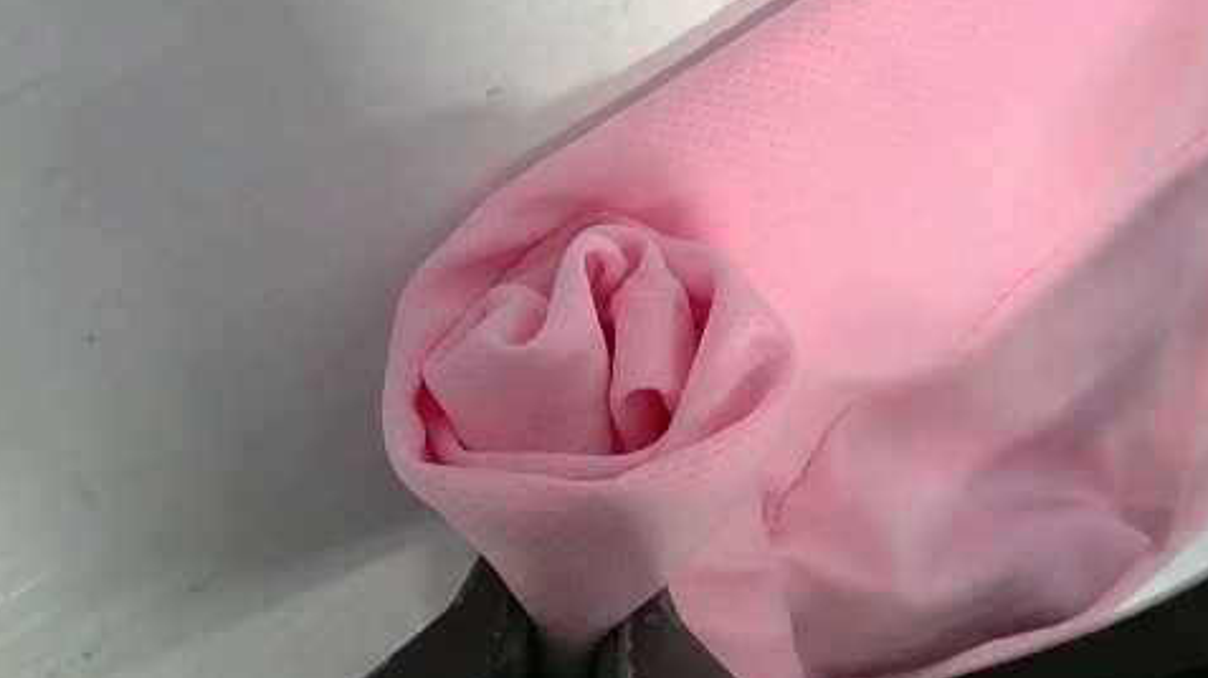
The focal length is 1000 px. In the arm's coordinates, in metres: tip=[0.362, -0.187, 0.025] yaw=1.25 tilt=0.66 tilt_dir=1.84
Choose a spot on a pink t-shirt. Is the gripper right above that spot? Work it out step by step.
Pink t-shirt: pixel (1034, 279)
Spot straight below the gripper: (540, 508)
Error right in the picture ≈ 0.098 m
Error up in the picture ≈ 0.023 m
Picture right, in the arm's axes = (cos(yaw), sin(yaw)) = (cos(1.25), sin(1.25)) = (0.315, 0.949)
Picture up, in the arm's axes = (-sin(yaw), cos(yaw)) = (-0.949, 0.315)
Move = error right * picture right + error up * picture up = 0.098 * (0.315, 0.949) + 0.023 * (-0.949, 0.315) = (0.009, 0.100) m
Target = tip + move = (0.362, -0.187) + (0.009, 0.100) = (0.371, -0.087) m
Length of the move = sqrt(0.009^2 + 0.100^2) = 0.100 m
Lined up (within 0.02 m)? 0.100 >= 0.02, so no
